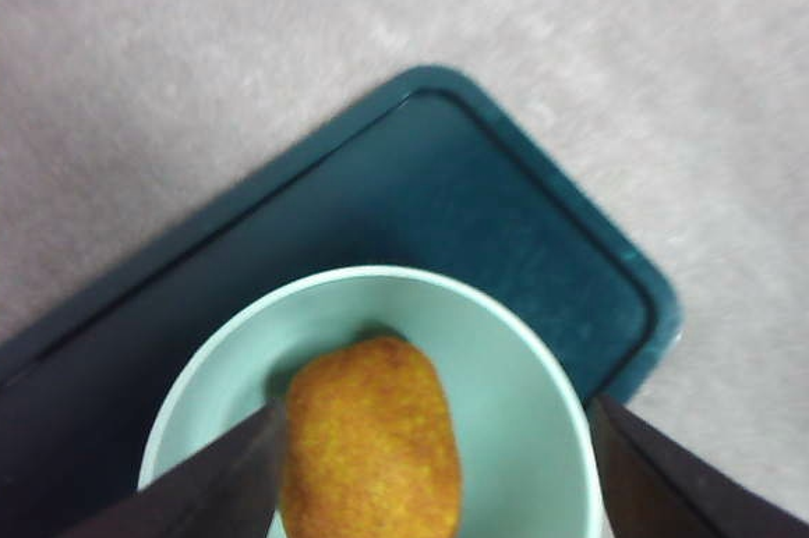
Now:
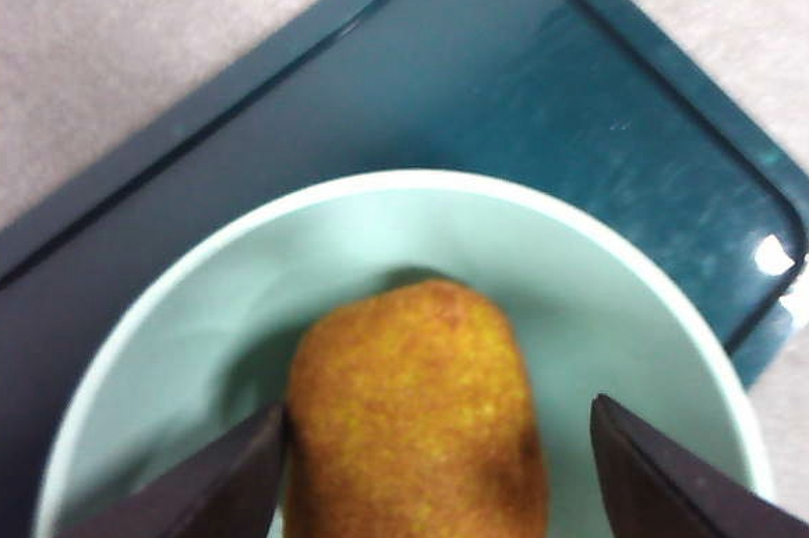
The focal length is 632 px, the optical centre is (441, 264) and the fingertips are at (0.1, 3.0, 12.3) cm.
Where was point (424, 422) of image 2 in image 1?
[379, 429]
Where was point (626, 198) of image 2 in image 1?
[529, 280]
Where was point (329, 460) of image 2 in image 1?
[316, 457]
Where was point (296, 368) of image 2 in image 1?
[291, 399]
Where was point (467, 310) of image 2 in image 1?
[406, 356]
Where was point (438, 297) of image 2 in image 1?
[386, 348]
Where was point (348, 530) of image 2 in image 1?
[330, 503]
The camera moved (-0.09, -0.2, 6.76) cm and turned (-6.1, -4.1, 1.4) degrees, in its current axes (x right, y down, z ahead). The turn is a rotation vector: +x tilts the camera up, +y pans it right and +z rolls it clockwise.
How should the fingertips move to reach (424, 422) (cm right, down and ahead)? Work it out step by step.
Match in image 1: (379, 429)
Lens distortion: small
Corrected for the turn = (379, 429) rotated by (6.1, 4.1, -1.4) degrees = (428, 359)
Parallax in y = 359 - 422 = -63 px
Pixels from centre = 359 - 264 = 95 px
Depth = (focal length * move down - pixels from centre * move ahead) / parallax = (632 * (-0.2) - 95 * 6.76) / (-63) = (-126.4 - 642.2) / (-63) = -768.6 / (-63) = 12.2 cm
Right of the camera = (x - centre x) * depth / focal length = (424 - 441) * 12.2 / 632 = -0.3 cm
Down from the camera = (y - centre y) * depth / focal length = (422 - 264) * 12.2 / 632 = 3.0 cm
Offset = (right, down, depth) - fingertips = (-0.3, 3.0, 12.2) - (0.1, 3.0, 12.3) = (-0.4, 0.0, -0.1) cm
Would the fingertips close on that exact spot? yes
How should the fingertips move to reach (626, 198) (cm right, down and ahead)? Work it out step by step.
Match in image 1: (529, 280)
Lens distortion: small
Corrected for the turn = (529, 280) rotated by (6.1, 4.1, -1.4) degrees = (576, 210)
Parallax in x = 576 - 626 = -50 px
Pixels from centre = 576 - 441 = 135 px
Depth = (focal length * move right - pixels from centre * move ahead) / parallax = (632 * (-0.09) - 135 * 6.76) / (-50) = (-56.88 - 912.6) / (-50) = -969.48 / (-50) = 19.4 cm
Right of the camera = (x - centre x) * depth / focal length = (626 - 441) * 19.4 / 632 = 5.7 cm
Down from the camera = (y - centre y) * depth / focal length = (198 - 264) * 19.4 / 632 = -2.0 cm
Offset = (right, down, depth) - fingertips = (5.7, -2.0, 19.4) - (0.1, 3.0, 12.3) = (5.6, -5.0, 7.1) cm
Would the fingertips close on that exact spot? no
